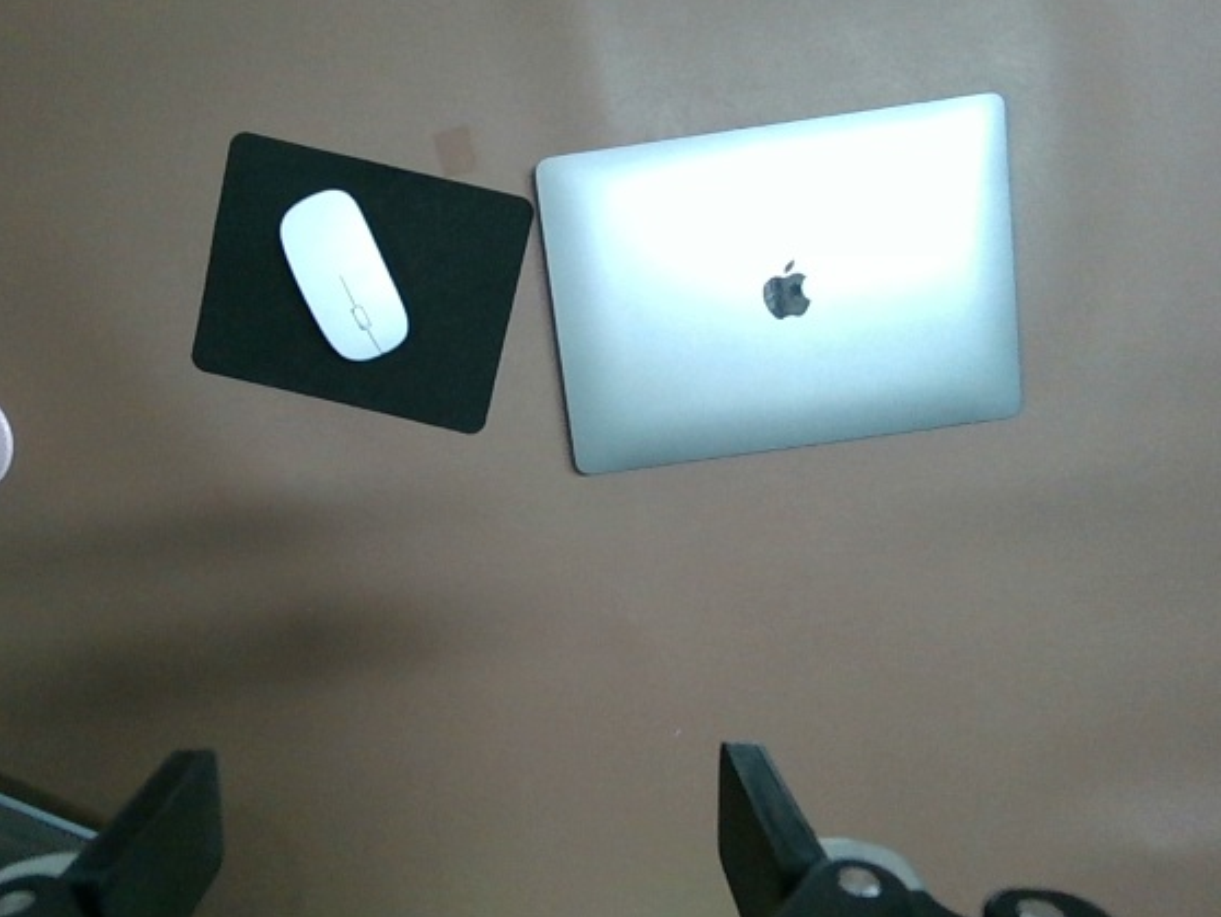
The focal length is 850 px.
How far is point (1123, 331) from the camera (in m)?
0.560
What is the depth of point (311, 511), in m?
0.596
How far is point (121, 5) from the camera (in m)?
0.547
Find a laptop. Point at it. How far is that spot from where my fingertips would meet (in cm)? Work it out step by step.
Where the fingertips would meet: at (474, 765), depth: about 16.4 cm
Laptop: at (771, 287), depth: about 55.7 cm
Forward = object depth - fingertip depth = 55.7 - 16.4 = 39.3 cm
Right of the fingertips: about 17.1 cm
Down from the fingertips: about -16.6 cm
Distance = sqrt(forward^2 + right^2 + down^2) = sqrt(39.3^2 + 17.1^2 + (-16.6)^2) = 46.0 cm
